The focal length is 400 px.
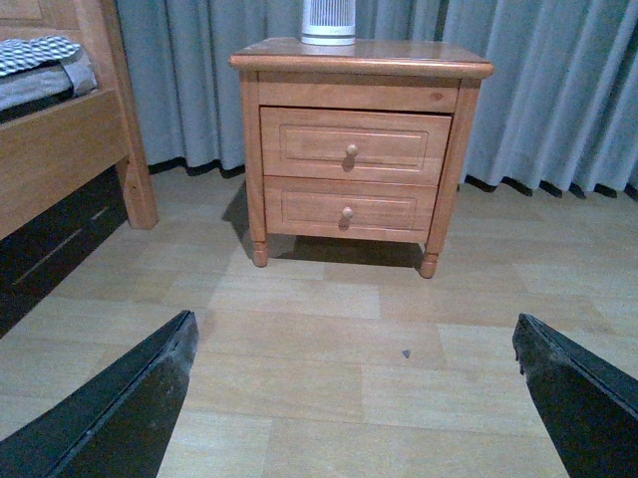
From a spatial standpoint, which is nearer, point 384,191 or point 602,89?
point 384,191

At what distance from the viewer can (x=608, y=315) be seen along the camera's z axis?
86.9 centimetres

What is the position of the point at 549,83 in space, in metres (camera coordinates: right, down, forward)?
(0.675, -0.472, 1.151)

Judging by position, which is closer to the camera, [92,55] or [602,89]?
[92,55]

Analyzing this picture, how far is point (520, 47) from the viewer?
1085mm

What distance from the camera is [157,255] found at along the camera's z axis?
3.383 feet

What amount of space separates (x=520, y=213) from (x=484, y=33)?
56.3cm

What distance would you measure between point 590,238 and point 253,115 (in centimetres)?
103.7

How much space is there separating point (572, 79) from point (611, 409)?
1.34 meters

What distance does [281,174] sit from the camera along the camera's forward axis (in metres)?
0.81

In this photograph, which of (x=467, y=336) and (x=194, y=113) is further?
(x=194, y=113)

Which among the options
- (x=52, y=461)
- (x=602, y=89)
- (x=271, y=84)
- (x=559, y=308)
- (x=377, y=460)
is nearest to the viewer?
(x=52, y=461)

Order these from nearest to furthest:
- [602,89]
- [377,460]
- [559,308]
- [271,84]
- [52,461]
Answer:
1. [52,461]
2. [377,460]
3. [271,84]
4. [559,308]
5. [602,89]

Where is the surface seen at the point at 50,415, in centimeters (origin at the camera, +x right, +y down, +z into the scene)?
(-4.5, 2.8, 6.5)

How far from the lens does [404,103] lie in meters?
0.72

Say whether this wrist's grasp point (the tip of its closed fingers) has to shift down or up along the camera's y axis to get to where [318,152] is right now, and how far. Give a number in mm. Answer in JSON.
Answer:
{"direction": "up", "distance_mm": 201}

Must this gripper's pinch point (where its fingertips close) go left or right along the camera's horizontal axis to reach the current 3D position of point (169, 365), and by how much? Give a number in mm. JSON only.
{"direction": "left", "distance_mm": 41}

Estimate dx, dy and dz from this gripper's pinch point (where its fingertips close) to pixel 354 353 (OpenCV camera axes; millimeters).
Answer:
(59, 184, 653)

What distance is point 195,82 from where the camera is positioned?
3.886 feet

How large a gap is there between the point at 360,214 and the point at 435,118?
0.24 meters

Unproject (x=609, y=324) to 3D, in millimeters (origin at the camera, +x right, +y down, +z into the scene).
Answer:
(625, 171, 846)

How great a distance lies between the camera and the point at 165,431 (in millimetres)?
86

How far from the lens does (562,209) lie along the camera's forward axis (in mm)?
1315

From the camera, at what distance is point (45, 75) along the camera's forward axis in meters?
0.75

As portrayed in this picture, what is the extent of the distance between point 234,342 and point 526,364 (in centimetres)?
72.8

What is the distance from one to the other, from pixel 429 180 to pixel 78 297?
0.80m

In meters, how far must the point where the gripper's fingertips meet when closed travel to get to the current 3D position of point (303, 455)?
0.56
